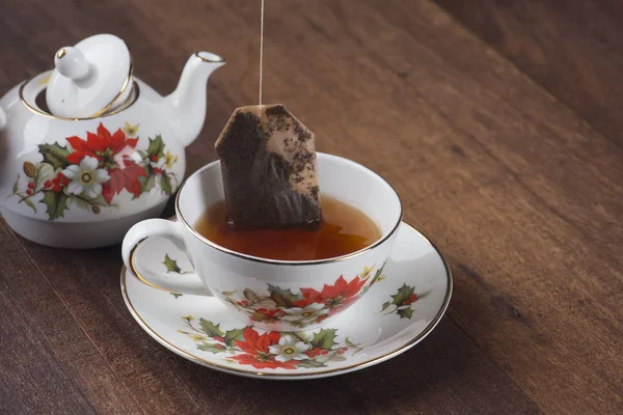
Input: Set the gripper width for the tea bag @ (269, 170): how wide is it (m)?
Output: around 0.042 m
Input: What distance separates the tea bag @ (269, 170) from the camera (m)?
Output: around 0.643 m
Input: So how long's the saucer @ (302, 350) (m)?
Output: around 0.135 m
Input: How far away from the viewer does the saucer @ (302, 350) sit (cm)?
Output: around 62.1 cm
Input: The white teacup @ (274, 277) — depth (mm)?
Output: around 599 mm
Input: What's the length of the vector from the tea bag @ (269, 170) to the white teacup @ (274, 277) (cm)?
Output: around 6.4 cm
